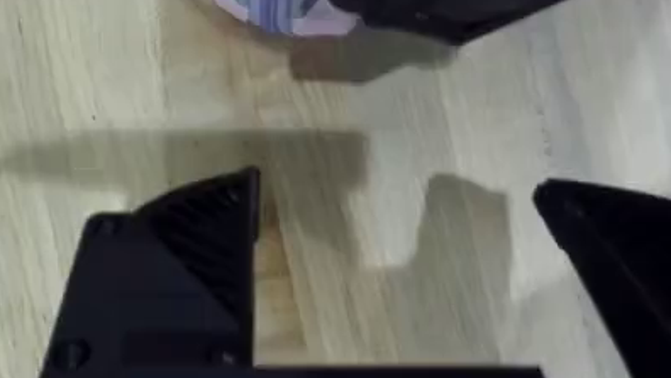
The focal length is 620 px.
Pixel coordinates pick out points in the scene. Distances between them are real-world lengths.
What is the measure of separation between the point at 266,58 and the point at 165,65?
1.95 inches

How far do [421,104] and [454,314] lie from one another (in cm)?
10.3

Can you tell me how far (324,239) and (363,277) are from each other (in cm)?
2.6

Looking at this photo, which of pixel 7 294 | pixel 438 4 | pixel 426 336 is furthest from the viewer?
pixel 426 336

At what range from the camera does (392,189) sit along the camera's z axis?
1.009 ft

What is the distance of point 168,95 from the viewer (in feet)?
0.949

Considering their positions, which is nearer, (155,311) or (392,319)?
(155,311)

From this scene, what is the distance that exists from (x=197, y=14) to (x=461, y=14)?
14.2 cm

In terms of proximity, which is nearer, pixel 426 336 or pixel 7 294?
pixel 7 294

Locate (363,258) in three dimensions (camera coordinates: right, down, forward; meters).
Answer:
(0.013, 0.033, 0.304)

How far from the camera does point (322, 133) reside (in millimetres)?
302

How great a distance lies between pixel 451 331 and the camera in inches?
12.26

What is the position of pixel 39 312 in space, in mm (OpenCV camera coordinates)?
(-138, 58, 278)

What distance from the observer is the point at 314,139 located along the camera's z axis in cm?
30.1

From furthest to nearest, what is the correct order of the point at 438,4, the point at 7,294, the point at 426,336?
the point at 426,336 > the point at 7,294 > the point at 438,4

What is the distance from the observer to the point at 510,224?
1.042ft

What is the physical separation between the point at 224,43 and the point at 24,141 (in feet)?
0.350

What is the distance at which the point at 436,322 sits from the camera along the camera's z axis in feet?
1.018

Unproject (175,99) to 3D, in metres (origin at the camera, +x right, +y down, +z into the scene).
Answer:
(-0.077, -0.043, 0.290)

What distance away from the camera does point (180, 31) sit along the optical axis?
29.1cm

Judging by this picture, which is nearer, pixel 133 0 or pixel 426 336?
pixel 133 0

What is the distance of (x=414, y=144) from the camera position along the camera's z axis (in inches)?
12.20

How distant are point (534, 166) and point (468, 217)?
0.138 ft
